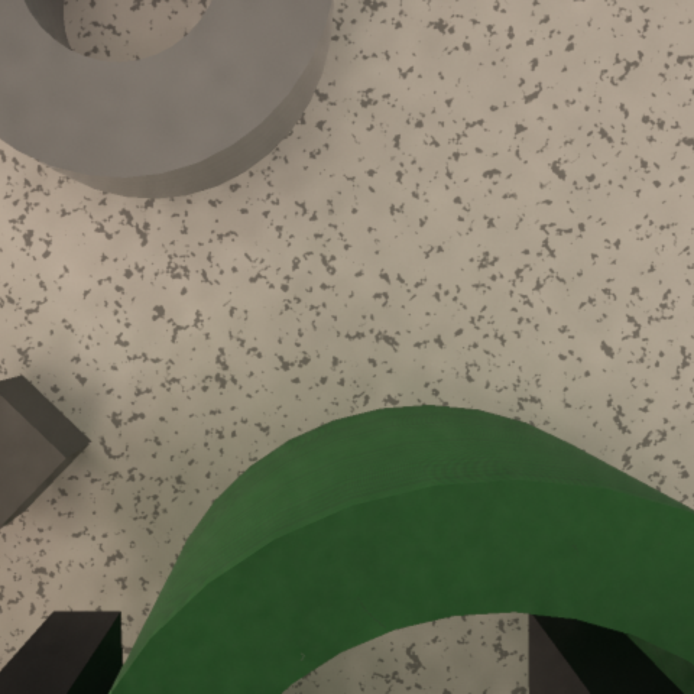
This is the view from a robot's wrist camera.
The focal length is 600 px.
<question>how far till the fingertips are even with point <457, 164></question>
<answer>1.5 centimeters forward.</answer>
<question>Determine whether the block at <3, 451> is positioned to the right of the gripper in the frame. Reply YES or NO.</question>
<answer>NO</answer>
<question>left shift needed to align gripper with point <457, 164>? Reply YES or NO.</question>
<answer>NO</answer>
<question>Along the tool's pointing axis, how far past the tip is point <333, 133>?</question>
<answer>That'd be 1.5 centimeters.</answer>
